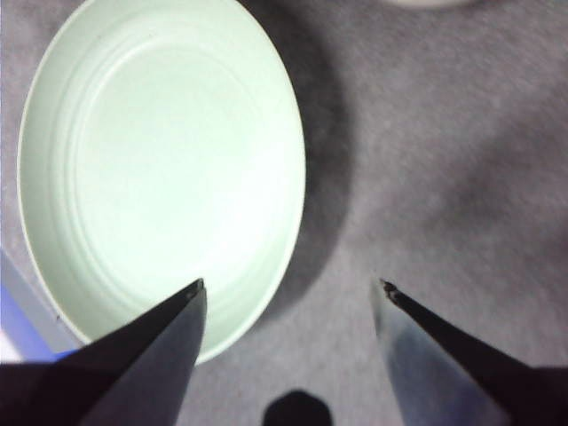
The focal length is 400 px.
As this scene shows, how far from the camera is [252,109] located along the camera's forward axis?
206 millimetres

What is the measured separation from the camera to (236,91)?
0.691 feet

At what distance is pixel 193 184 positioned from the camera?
226 millimetres

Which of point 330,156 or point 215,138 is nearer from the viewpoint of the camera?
point 330,156

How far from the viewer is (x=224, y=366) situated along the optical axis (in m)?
0.218

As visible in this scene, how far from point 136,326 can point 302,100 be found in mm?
137

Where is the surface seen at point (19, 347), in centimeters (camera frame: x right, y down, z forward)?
(-21.3, 10.7, 31.4)

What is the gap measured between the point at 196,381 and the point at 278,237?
0.341 feet

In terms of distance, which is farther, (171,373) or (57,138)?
(57,138)

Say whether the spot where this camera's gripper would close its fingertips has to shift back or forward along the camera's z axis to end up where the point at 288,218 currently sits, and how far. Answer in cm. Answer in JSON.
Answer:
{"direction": "forward", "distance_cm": 6.1}

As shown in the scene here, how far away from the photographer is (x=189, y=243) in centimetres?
22.8

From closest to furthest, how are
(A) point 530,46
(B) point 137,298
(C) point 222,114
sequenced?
(A) point 530,46
(C) point 222,114
(B) point 137,298

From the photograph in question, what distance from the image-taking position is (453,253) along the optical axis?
16.5 cm

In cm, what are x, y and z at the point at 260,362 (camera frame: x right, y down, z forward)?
(-1.6, 7.8, 20.6)

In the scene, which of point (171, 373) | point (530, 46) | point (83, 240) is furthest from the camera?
point (83, 240)

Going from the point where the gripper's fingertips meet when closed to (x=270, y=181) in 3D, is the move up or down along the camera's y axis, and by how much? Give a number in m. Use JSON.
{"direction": "up", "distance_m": 0.045}

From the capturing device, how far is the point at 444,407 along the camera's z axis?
0.292 ft

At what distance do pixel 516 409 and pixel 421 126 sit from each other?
126mm

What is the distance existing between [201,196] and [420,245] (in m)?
0.120

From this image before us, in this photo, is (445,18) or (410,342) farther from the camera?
(445,18)

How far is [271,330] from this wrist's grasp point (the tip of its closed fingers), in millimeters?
86

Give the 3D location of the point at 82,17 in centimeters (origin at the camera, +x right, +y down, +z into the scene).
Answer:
(-12.3, -11.5, 23.7)

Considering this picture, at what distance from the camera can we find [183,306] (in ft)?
0.354

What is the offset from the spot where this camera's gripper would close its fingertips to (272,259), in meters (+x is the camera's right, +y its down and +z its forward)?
(-0.010, -0.007, 0.062)

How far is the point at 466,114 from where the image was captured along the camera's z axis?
0.536 ft

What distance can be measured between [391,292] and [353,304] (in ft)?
0.216

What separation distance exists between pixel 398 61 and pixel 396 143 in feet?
0.117
